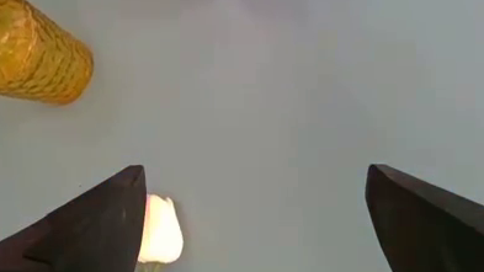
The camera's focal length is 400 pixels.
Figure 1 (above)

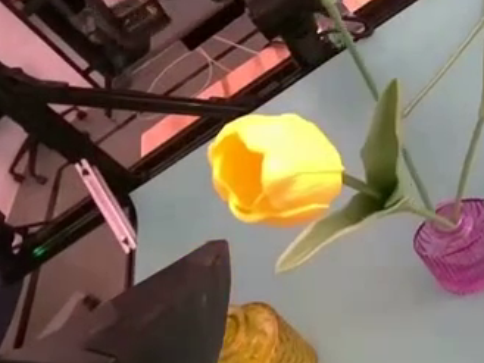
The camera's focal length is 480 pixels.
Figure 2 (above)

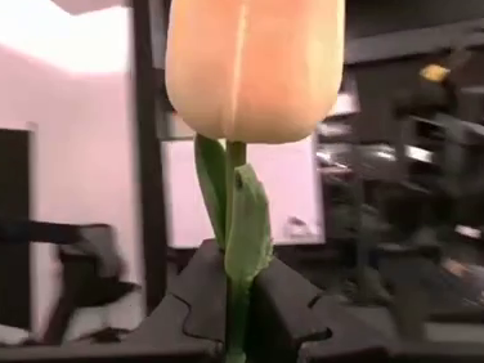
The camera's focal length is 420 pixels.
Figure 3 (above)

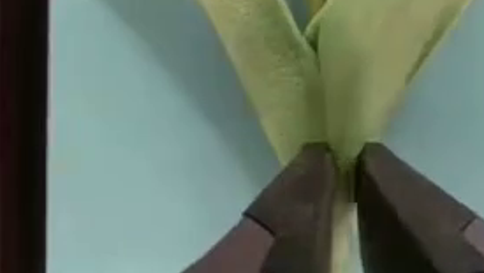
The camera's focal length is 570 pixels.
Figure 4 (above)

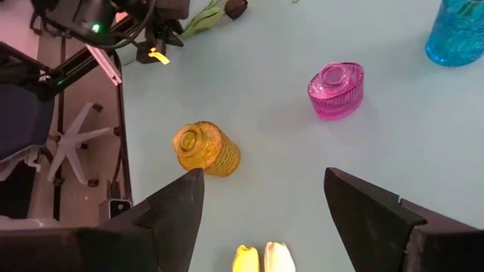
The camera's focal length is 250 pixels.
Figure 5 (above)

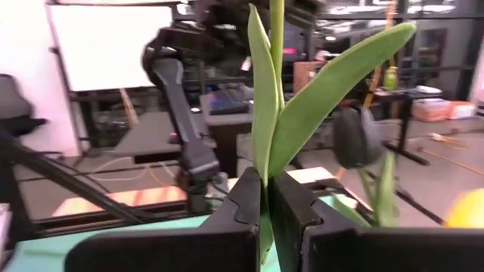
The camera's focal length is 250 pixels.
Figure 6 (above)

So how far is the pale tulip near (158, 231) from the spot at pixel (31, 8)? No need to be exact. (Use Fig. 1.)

181 mm.

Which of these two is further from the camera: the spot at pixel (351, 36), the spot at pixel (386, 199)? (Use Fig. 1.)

The spot at pixel (351, 36).

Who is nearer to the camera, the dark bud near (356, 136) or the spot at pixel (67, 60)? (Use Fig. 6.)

The dark bud near (356, 136).

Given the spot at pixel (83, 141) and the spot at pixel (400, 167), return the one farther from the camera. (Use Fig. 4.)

The spot at pixel (83, 141).

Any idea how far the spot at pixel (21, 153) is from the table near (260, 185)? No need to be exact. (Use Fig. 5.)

1623 mm.

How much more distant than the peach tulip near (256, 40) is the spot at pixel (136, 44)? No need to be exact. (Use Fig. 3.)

522 mm.

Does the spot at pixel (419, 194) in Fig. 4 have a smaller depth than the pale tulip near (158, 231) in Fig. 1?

Yes.

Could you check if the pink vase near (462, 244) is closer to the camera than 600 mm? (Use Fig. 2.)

Yes.

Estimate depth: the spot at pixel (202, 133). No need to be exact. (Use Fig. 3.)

89 mm.

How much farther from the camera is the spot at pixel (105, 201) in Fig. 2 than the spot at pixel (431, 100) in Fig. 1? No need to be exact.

474 mm.

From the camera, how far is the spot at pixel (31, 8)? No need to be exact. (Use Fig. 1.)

272 mm.

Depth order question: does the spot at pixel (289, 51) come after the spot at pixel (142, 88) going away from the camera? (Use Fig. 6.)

No.

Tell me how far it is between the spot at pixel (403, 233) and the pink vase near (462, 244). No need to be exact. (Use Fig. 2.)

119 mm.

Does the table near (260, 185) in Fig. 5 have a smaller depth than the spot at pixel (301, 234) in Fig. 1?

No.

